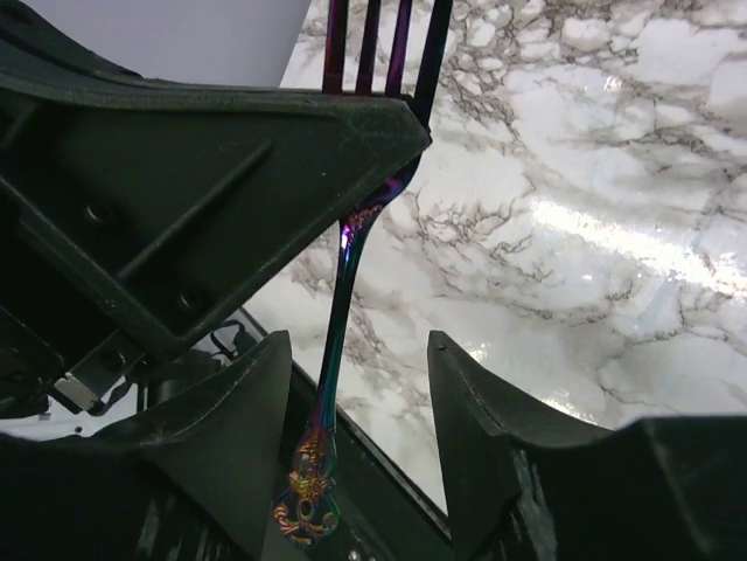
Distance between end-effector fingertips and the fork at (307, 513)?
Around 2.7 inches, I'd say.
